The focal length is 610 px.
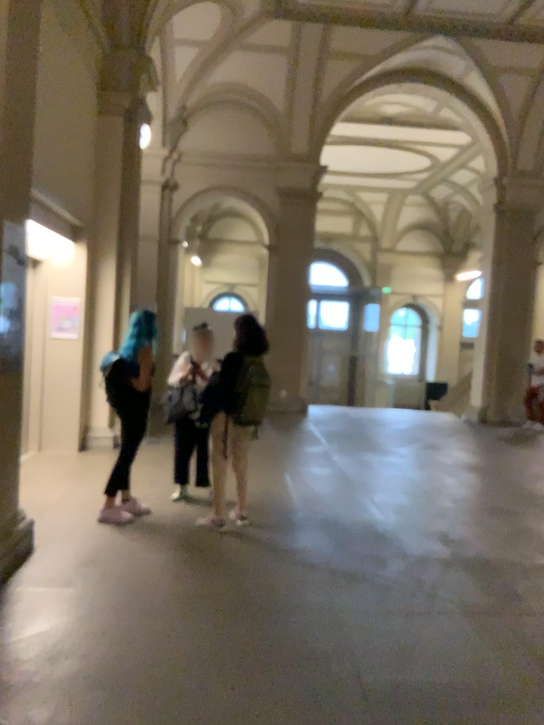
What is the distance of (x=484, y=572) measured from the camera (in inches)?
161

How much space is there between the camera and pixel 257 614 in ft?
10.9

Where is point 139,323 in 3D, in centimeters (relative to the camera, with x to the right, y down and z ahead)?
(-105, -29, 482)

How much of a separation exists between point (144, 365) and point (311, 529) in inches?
71.3

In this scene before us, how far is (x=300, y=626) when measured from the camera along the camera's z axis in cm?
323

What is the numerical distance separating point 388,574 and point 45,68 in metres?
4.59

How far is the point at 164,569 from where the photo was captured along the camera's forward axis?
386 cm

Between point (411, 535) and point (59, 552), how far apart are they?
2562 mm

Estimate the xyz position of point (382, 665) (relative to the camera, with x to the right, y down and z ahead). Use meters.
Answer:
(0.51, 1.43, 2.88)

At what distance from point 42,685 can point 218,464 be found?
2400 millimetres

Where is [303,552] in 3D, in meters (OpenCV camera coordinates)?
(0.21, 1.34, 4.30)

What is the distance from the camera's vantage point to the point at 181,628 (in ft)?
10.2

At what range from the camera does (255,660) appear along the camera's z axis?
2.87 meters

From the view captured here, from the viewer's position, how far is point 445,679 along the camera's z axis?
2791 millimetres

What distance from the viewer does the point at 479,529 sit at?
493 cm

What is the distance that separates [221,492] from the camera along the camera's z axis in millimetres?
4848

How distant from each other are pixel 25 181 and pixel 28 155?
0.16 metres
